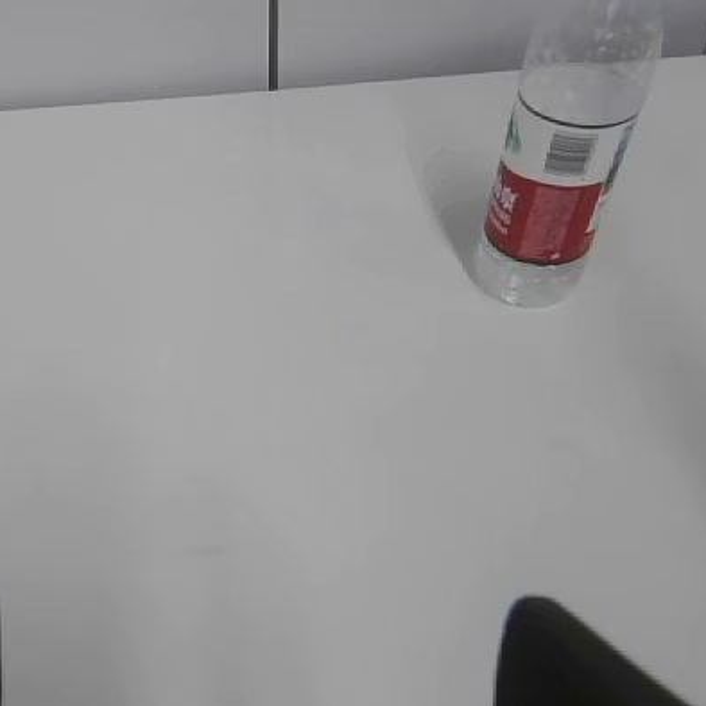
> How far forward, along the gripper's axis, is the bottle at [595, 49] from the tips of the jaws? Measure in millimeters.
344 millimeters
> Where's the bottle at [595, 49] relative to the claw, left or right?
right
